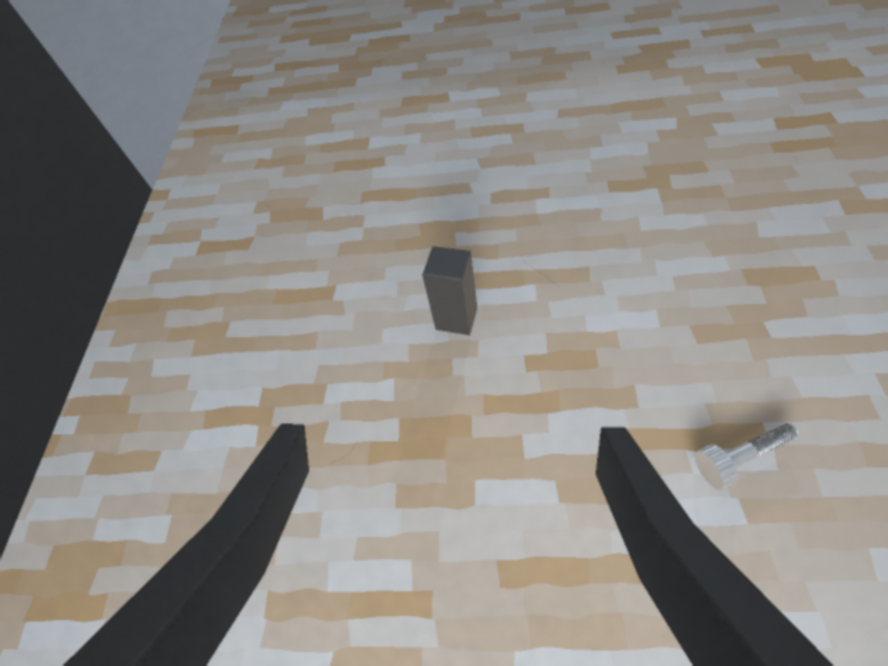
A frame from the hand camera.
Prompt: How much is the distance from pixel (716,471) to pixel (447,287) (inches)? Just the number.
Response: 6

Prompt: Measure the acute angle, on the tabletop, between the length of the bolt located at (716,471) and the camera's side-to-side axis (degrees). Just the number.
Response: 23

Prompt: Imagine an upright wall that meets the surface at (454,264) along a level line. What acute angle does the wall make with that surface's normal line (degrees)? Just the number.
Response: 0

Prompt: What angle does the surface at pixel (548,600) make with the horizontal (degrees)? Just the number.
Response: 0

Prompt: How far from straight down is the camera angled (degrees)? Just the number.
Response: 33

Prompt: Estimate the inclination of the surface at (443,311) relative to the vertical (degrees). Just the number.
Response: 0

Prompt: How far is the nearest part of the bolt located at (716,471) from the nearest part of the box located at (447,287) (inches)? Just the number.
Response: 5

